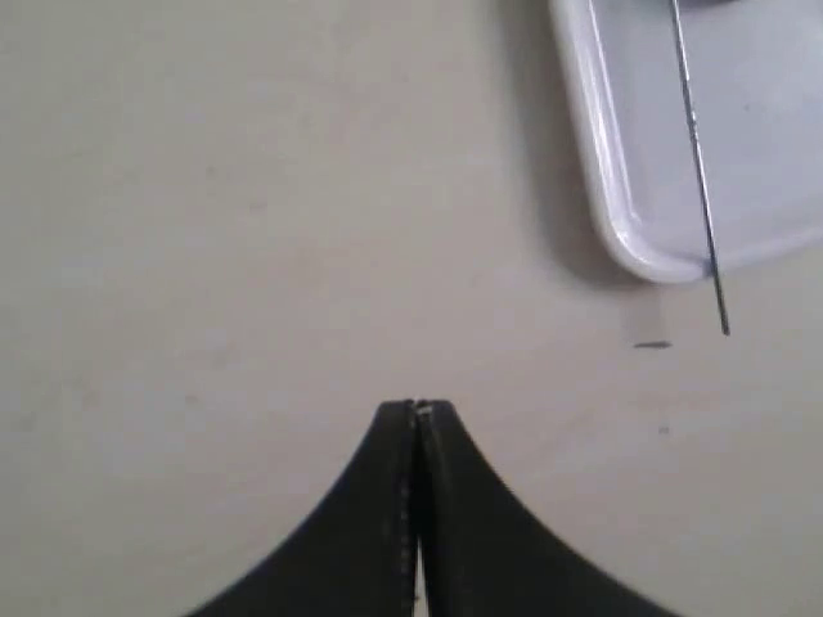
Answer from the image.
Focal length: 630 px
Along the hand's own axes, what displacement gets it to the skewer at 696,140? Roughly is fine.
You'd move 10 cm to the right, 4 cm up and 13 cm forward.
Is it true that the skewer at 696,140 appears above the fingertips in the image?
Yes.
